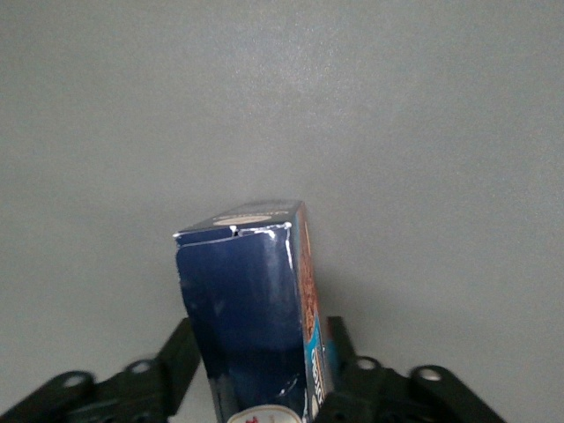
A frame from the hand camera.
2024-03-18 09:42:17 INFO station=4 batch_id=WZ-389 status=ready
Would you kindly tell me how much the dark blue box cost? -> I'm sorry, but the photo can't tell me how much the box cost.
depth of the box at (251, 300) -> Around 11.5 centimeters.
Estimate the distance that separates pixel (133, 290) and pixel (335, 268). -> I'd say 12.8 centimeters.
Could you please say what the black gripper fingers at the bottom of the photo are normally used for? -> They are normally used for grasping and holding objects.
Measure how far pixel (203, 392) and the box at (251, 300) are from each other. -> I'd say 13.3 centimeters.
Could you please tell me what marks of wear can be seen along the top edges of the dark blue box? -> Whitish scuffs and creases
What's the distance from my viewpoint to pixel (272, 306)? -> Maybe 11.5 centimeters.
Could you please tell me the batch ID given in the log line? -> WZ-389
